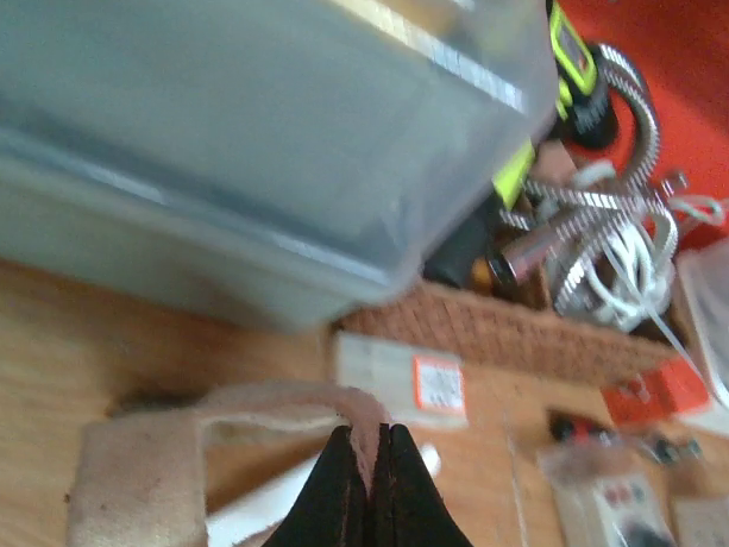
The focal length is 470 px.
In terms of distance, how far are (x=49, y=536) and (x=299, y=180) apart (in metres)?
0.187

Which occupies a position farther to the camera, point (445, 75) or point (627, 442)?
point (627, 442)

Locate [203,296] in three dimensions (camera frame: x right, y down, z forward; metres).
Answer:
(-0.083, 0.012, 0.239)

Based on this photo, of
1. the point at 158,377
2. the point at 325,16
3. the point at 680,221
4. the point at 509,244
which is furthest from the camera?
the point at 680,221

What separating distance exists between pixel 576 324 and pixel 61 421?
0.292 meters

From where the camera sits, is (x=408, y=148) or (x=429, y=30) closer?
(x=429, y=30)

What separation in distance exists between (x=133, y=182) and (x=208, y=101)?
1.58 inches

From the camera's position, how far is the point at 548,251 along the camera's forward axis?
0.295 metres

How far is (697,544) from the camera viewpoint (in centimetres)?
36.5

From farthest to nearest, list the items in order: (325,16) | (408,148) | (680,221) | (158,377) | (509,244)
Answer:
(680,221) → (509,244) → (158,377) → (408,148) → (325,16)

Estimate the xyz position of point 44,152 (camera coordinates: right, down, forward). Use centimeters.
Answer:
(-10.2, -3.9, 14.8)

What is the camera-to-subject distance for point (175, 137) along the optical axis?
15.6 cm

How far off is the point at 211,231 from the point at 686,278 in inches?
17.87

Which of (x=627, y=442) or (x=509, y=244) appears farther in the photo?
(x=627, y=442)

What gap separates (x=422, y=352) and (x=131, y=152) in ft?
0.713

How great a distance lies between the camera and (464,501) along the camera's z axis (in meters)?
0.074

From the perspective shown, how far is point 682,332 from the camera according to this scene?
352 mm

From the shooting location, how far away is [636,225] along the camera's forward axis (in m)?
0.354

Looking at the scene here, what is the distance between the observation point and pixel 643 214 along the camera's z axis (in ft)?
0.993

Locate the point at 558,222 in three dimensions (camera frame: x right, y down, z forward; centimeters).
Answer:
(12.5, -3.3, 29.9)

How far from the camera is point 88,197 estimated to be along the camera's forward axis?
15.8cm

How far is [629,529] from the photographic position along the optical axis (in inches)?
11.95

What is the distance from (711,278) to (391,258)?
1.250 feet
